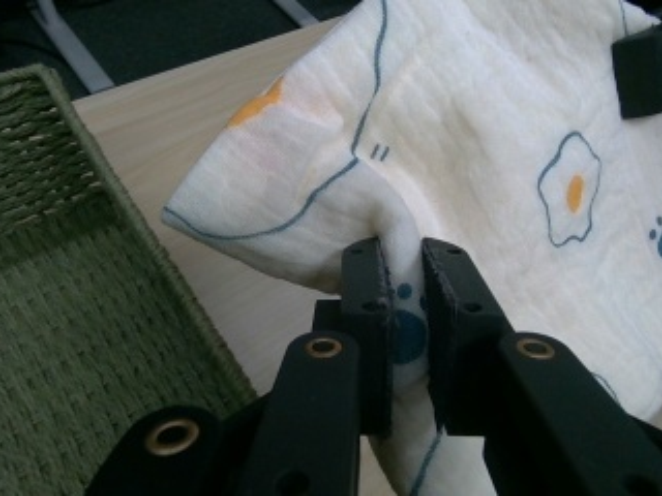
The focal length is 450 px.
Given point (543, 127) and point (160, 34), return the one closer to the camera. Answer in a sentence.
Point (543, 127) is the nearer one.

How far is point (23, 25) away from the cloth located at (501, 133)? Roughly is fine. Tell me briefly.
Roughly 1853 millimeters.

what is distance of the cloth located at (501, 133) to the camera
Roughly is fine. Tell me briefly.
Depth: 106 millimeters.

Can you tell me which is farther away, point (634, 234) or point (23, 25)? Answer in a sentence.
Point (23, 25) is farther.

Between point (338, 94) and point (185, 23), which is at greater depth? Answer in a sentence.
That would be point (185, 23).

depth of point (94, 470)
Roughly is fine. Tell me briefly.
Maybe 256 millimeters.

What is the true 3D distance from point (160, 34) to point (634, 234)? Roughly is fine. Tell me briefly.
Roughly 1761 millimeters in a straight line.

